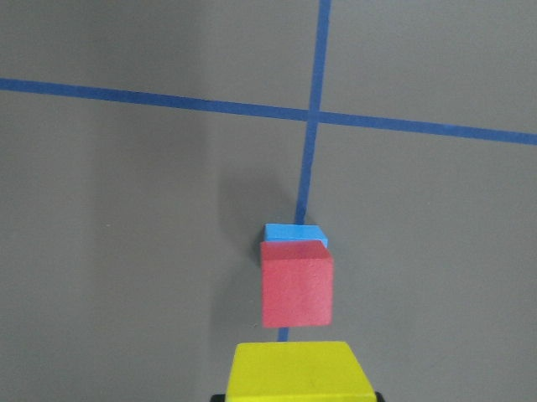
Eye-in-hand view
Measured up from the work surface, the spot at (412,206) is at 0 cm.
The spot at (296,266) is 10 cm above the work surface.
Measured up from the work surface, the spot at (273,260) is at 10 cm.
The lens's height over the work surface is 36 cm.
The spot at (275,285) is 10 cm above the work surface.
